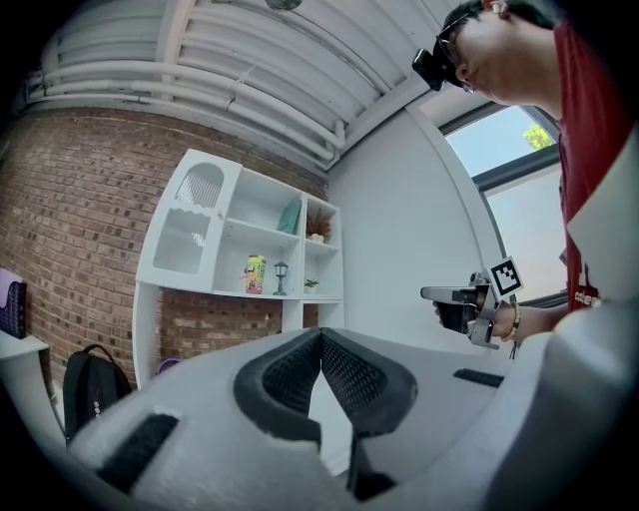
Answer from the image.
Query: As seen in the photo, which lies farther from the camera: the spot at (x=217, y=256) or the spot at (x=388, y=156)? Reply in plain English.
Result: As for the spot at (x=217, y=256) and the spot at (x=388, y=156), the farther away is the spot at (x=388, y=156).
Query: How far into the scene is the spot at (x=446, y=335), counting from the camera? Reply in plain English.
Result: The range from the camera to the spot at (x=446, y=335) is 551 mm.
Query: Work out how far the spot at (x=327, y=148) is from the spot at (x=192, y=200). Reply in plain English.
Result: The distance of the spot at (x=327, y=148) from the spot at (x=192, y=200) is about 1299 mm.
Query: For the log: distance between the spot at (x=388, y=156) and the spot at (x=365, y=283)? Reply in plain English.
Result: The distance separating the spot at (x=388, y=156) and the spot at (x=365, y=283) is roughly 1018 mm.
